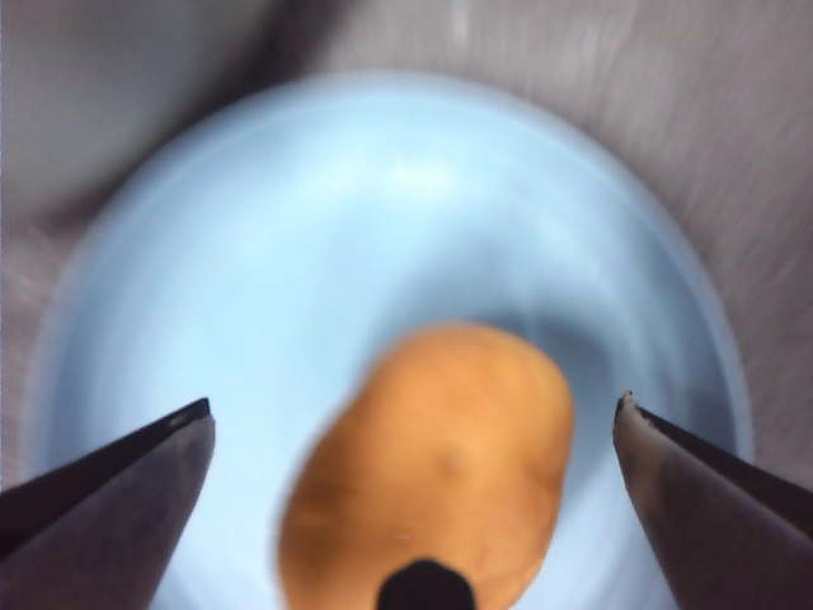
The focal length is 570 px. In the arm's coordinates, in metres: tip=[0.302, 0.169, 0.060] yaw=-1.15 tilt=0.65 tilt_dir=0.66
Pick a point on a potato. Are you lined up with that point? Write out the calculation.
Potato: at (433, 464)
Going straight down, the gripper lands at: (416, 414)
Error right in the picture ~ 0.006 m
Error up in the picture ~ -0.011 m
Picture right, in the arm's axes = (cos(yaw), sin(yaw)) = (cos(-1.15), sin(-1.15)) = (0.408, -0.913)
Picture up, in the arm's axes = (-sin(yaw), cos(yaw)) = (0.913, 0.408)
Move = error right * picture right + error up * picture up = 0.006 * (0.408, -0.913) + (-0.011) * (0.913, 0.408) = (-0.008, -0.010) m
Goal = tip + move = (0.302, 0.169) + (-0.008, -0.010) = (0.294, 0.159) m
Length of the move = sqrt((-0.008)**2 + (-0.010)**2) = 0.013 m
Lined up (within 0.02 m)? 0.013 < 0.02, so yes
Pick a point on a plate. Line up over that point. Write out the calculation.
Plate: at (254, 278)
Going straight down, the gripper lands at: (416, 414)
Error right in the picture ~ -0.061 m
Error up in the picture ~ 0.046 m
Picture right, in the arm's axes = (cos(yaw), sin(yaw)) = (cos(-1.15), sin(-1.15)) = (0.408, -0.913)
Picture up, in the arm's axes = (-sin(yaw), cos(yaw)) = (0.913, 0.408)
Move = error right * picture right + error up * picture up = -0.061 * (0.408, -0.913) + 0.046 * (0.913, 0.408) = (0.017, 0.074) m
Goal = tip + move = (0.302, 0.169) + (0.017, 0.074) = (0.319, 0.243) m
Length of the move = sqrt(0.017**2 + 0.074**2) = 0.076 m
Lined up before the move (within 0.02 m)? 0.076 >= 0.02, so no
